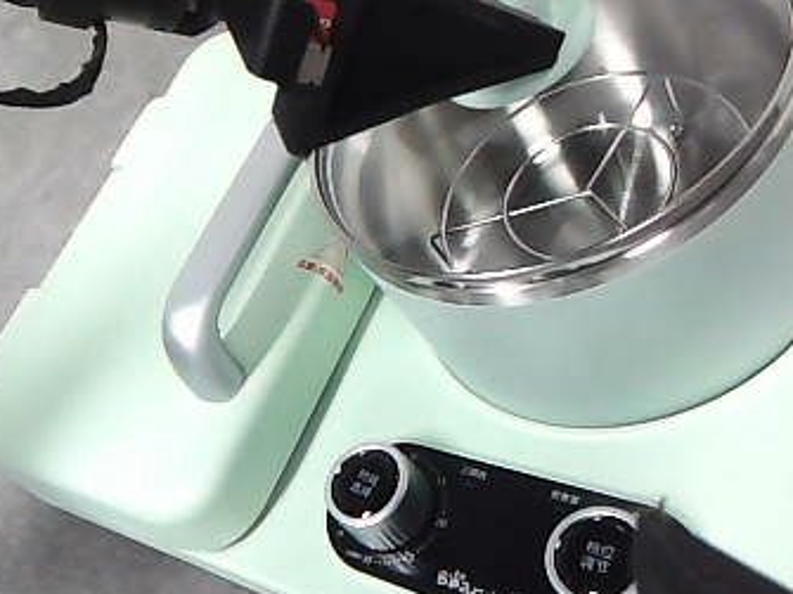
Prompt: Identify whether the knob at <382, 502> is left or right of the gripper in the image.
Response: right

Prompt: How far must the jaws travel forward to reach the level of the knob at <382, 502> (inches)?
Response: 8.2 inches

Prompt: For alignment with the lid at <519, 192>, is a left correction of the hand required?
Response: no

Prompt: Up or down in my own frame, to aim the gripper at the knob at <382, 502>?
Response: down

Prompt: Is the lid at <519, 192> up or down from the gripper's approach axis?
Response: down

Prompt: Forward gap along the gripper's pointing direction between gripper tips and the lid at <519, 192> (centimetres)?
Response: 26.5 centimetres

